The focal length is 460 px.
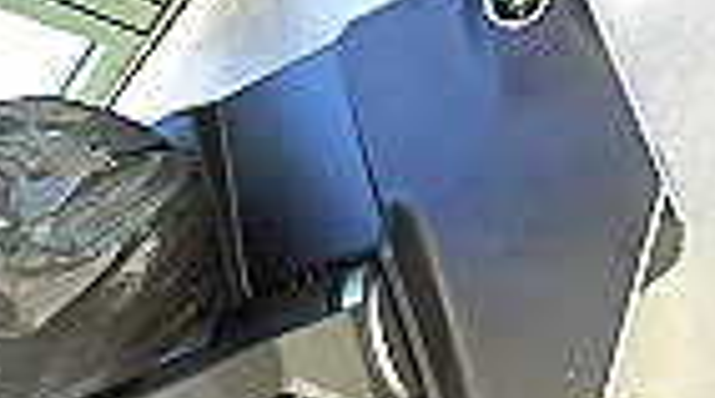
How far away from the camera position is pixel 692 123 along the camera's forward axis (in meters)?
0.565

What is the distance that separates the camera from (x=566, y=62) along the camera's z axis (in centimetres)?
36.1

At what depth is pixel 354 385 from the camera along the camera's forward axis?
31.1 centimetres

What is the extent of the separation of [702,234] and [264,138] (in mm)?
556

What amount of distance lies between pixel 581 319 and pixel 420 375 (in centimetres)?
13.2

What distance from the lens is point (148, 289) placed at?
0.367 m

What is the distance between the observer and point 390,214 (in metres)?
0.412

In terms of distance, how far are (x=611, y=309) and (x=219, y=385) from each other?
28.3 centimetres

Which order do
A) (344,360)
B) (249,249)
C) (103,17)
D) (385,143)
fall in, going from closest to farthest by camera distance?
(344,360), (385,143), (249,249), (103,17)

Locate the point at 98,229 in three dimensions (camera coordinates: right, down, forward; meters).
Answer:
(-0.194, 0.023, 0.350)

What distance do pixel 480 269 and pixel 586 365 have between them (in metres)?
0.107

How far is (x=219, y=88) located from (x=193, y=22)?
0.120m

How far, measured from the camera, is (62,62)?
0.916 meters

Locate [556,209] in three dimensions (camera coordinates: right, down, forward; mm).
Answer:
(159, 8, 356)

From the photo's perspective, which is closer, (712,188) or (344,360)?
(344,360)

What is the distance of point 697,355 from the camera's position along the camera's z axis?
1.814 ft

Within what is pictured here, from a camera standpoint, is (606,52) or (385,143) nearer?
(606,52)

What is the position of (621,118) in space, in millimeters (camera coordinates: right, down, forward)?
(205, -63, 343)

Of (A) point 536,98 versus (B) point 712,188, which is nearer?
(A) point 536,98

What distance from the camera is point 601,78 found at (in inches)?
13.78

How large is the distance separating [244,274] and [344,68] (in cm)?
23.8

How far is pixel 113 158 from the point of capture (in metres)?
0.384

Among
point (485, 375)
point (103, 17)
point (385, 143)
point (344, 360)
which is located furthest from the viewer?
point (103, 17)
